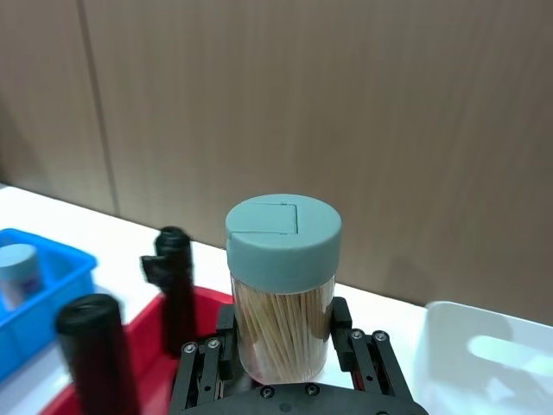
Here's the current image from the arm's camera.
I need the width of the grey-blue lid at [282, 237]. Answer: approx. 4.2 cm
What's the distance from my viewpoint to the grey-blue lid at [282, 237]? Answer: approx. 11.9 cm
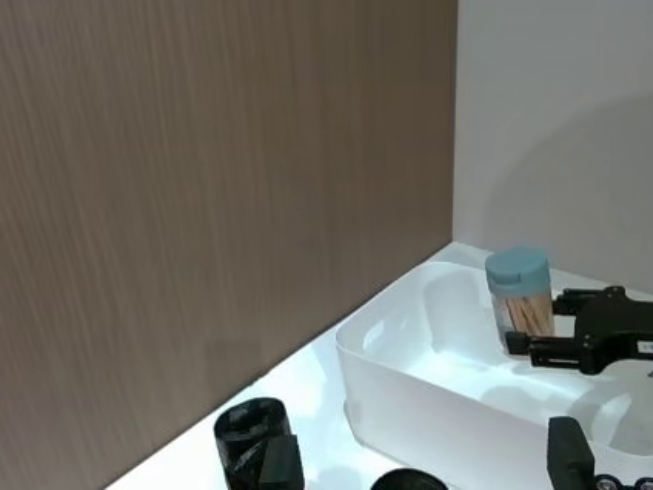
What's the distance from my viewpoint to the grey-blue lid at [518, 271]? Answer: approx. 46.9 cm
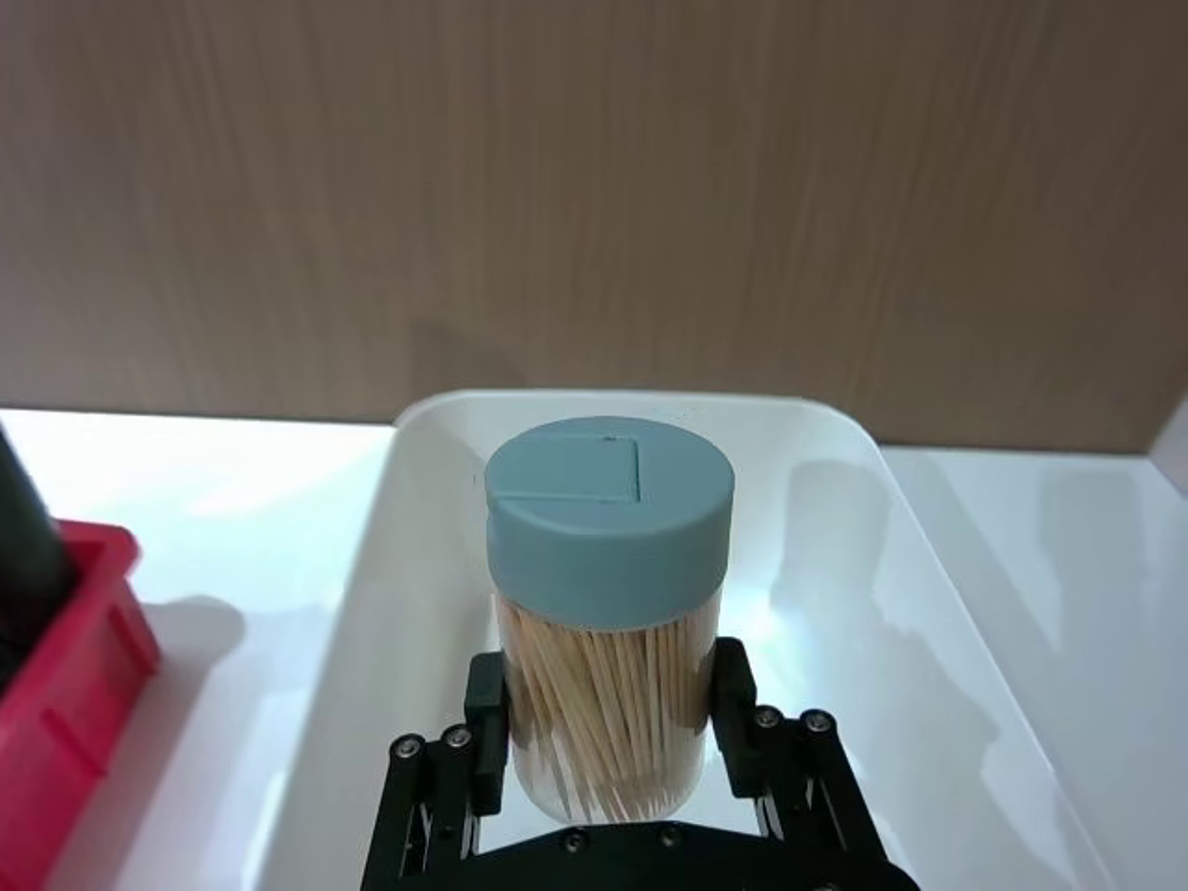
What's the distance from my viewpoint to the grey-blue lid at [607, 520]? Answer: approx. 11.7 cm
